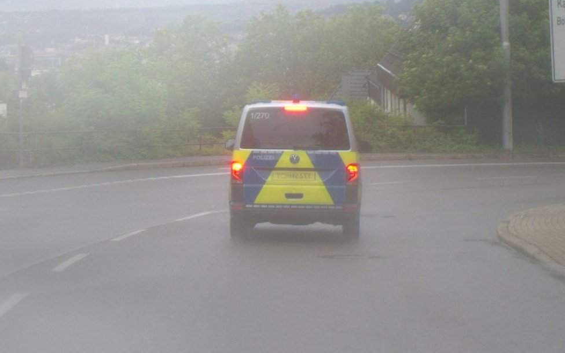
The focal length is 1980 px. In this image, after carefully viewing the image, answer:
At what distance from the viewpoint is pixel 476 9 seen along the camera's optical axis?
233ft

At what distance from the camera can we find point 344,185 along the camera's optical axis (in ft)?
88.5

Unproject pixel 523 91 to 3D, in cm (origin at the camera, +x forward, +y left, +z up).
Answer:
(6904, -834, 293)

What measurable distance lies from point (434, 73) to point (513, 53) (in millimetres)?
3106

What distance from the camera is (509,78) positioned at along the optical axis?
2702 inches

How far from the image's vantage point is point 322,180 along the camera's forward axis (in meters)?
26.9

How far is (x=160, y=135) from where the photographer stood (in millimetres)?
55381

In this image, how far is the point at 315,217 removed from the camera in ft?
88.7

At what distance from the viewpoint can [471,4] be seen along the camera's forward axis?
233ft

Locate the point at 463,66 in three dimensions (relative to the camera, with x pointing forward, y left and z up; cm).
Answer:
(6858, -627, 379)

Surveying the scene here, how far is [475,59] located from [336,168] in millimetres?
42141

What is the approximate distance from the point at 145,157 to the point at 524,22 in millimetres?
21241

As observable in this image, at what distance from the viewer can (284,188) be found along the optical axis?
26797 mm

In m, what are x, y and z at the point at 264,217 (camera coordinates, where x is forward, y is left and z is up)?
(27.11, 0.25, -0.55)

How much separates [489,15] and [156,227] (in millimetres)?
41950

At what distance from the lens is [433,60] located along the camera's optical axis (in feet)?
228
